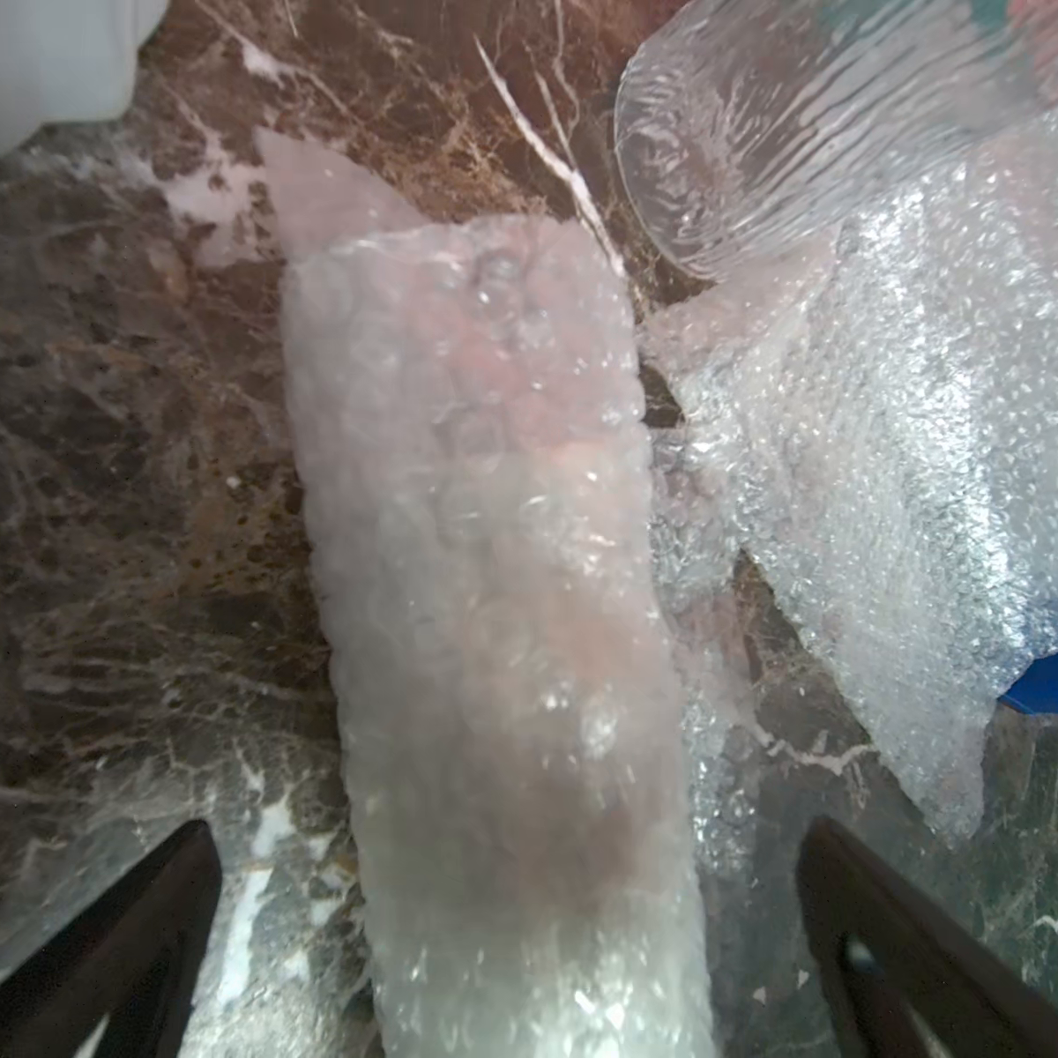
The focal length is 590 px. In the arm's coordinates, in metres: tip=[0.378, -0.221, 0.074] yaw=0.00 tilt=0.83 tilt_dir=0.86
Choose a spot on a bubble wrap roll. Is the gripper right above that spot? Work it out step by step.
Bubble wrap roll: pixel (551, 942)
Spot straight below the gripper: (364, 765)
Gap right in the image ≈ 0.015 m
Gap up in the image ≈ -0.019 m
Image right, in the arm's axes = (cos(yaw), sin(yaw)) = (cos(0.00), sin(0.00)) = (1.000, 0.000)
Image up, in the arm's axes = (-sin(yaw), cos(yaw)) = (0.000, 1.000)
Move = gap right × image right + gap up × image up = 0.015 × (1.000, 0.000) + (-0.019) × (0.000, 1.000) = (0.015, -0.019) m
Target = tip + move = (0.378, -0.221) + (0.015, -0.019) = (0.393, -0.240) m
Distance to move = √(0.015² + (-0.019)²) = 0.024 m
Lined up (within 0.02 m)? 0.024 ≥ 0.02, so no
